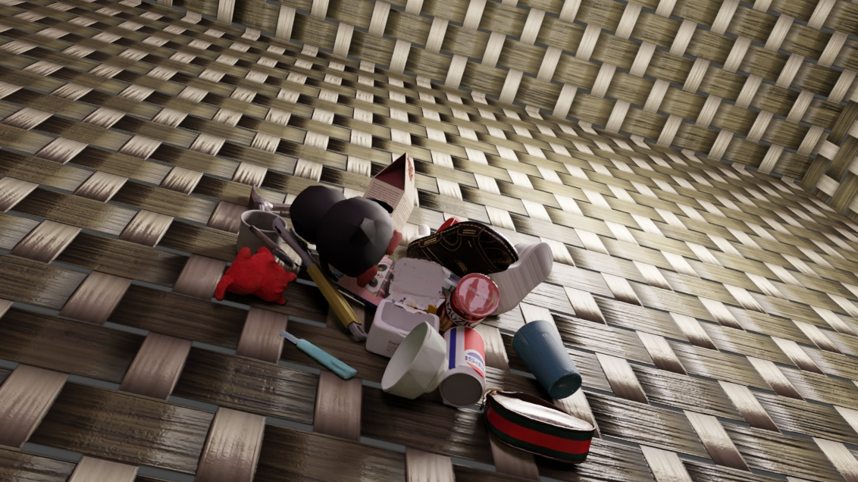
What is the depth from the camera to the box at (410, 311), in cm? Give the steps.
Opposite edges: (422, 259), (389, 358)
Real size parallel to the image plane ≈ 16.7 cm
Apparent size = √((422 - 389)² + (358 - 259)²) = 104 px
Focal length ≈ 700 px
Depth = focal length × real size / apparent size = 700 × 16.7 / 104 = 112.4 cm
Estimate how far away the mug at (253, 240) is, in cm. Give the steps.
Opposite edges: (236, 240), (280, 239)
Real size parallel to the image plane ≈ 8.0 cm
Apparent size = √((280 - 236)² + (240 - 239)²) = 44 px
Depth = focal length × real size / apparent size = 700 × 8.0 / 44 = 127.3 cm
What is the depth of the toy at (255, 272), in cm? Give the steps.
Opposite edges: (221, 276), (296, 276)
Real size parallel to the image plane ≈ 12.0 cm
Apparent size = 296 - 221 = 75 px
Depth = focal length × real size / apparent size = 700 × 12.0 / 75 = 112.0 cm
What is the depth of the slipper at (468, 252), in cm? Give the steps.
Opposite edges: (406, 255), (514, 247)
Real size parallel to the image plane ≈ 20.0 cm
Apparent size = √((514 - 406)² + (255 - 247)²) = 108 px
Depth = focal length × real size / apparent size = 700 × 20.0 / 108 = 129.6 cm
